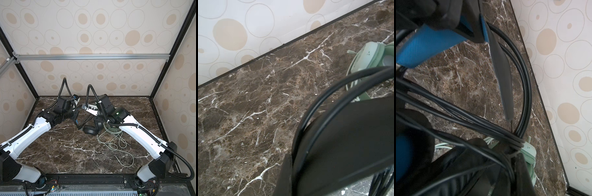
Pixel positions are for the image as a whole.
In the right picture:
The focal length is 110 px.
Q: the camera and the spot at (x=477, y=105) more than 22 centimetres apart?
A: yes
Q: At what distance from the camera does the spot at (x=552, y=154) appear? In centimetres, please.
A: 51.7
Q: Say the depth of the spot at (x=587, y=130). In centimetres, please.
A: 41.9
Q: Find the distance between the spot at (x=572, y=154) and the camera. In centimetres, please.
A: 51.3
